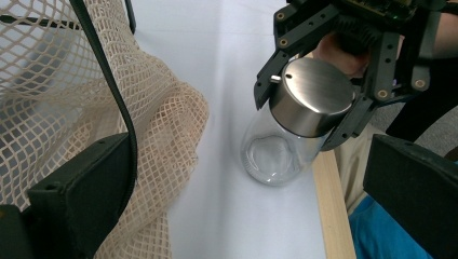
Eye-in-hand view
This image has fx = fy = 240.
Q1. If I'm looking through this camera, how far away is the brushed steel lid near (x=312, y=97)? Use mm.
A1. Maybe 143mm.

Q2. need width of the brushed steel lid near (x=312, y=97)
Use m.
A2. 0.045m wide.

